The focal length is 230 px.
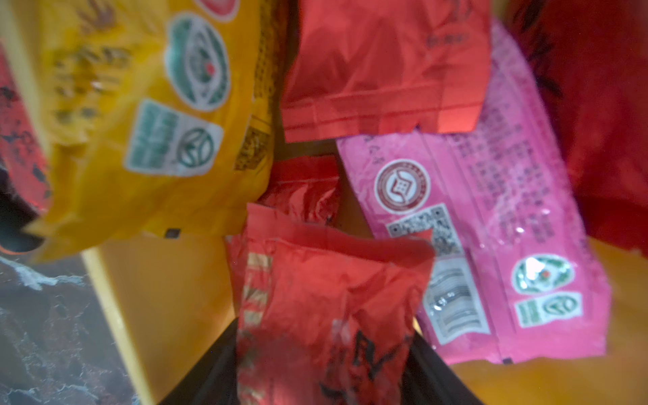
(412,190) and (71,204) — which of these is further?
(412,190)

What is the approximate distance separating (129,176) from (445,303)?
0.297ft

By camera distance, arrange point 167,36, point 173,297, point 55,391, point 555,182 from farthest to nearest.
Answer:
point 55,391 → point 173,297 → point 555,182 → point 167,36

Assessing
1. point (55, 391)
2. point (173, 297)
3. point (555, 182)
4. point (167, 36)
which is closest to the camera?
point (167, 36)

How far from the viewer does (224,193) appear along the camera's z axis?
0.221 feet

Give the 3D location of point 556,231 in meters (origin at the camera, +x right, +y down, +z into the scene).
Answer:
(0.063, 0.008, 0.060)

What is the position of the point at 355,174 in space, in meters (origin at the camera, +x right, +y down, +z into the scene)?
(0.012, -0.007, 0.072)

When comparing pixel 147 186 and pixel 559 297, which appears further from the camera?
pixel 559 297

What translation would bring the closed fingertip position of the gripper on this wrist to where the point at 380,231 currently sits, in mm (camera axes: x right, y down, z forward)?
(19, -41, -24)

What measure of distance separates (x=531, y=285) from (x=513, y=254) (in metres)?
0.011

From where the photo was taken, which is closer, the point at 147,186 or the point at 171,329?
the point at 147,186

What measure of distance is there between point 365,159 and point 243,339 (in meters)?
0.064

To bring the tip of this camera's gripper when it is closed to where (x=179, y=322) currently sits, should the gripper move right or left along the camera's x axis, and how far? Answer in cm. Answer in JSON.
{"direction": "left", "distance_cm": 5.2}

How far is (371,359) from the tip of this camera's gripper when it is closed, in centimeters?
3.5

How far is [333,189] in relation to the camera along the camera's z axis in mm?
85

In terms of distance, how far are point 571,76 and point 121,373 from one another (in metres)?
0.321

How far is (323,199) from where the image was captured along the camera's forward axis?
3.35 inches

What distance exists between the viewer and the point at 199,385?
0.203 ft

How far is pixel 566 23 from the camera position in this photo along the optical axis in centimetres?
5.5

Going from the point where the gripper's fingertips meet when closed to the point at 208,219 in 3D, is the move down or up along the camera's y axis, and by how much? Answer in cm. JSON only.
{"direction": "up", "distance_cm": 4.4}

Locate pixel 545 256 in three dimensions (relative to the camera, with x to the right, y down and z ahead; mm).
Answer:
(62, 15, 62)

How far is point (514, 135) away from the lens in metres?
0.060

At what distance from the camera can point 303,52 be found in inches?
2.29

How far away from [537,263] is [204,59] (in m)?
0.094

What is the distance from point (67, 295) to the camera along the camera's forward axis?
7.03 inches

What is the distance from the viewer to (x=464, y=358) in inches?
3.50

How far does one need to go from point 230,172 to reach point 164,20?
32 mm
